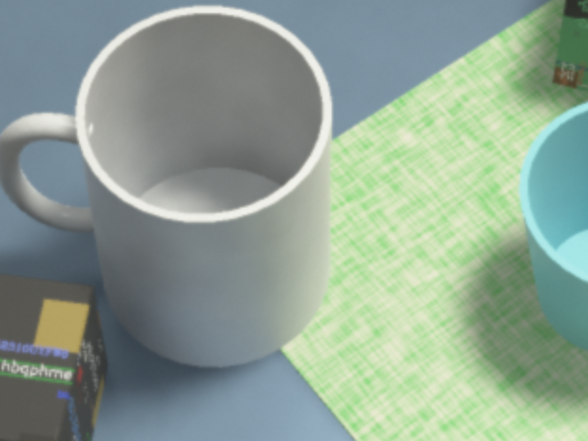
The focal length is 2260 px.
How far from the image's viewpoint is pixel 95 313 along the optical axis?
0.84 m

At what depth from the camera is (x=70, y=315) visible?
821 millimetres

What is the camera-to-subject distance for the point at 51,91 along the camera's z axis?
950 millimetres

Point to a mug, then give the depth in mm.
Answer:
(198, 149), 910 mm

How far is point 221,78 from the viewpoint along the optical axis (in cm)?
86.5

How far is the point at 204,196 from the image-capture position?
3.007ft

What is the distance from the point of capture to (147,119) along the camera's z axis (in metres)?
0.88

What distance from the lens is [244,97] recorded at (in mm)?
874

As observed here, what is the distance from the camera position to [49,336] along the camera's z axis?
81.7cm
